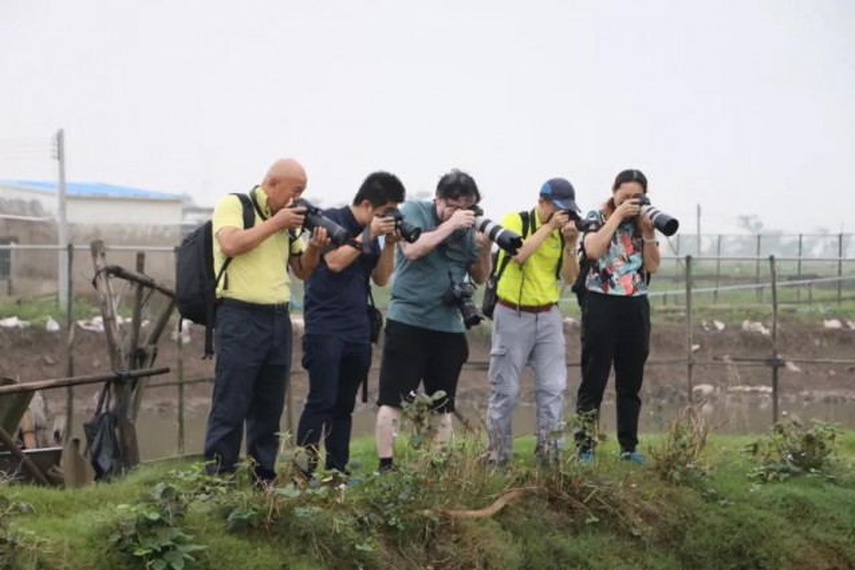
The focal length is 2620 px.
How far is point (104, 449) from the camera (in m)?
14.266
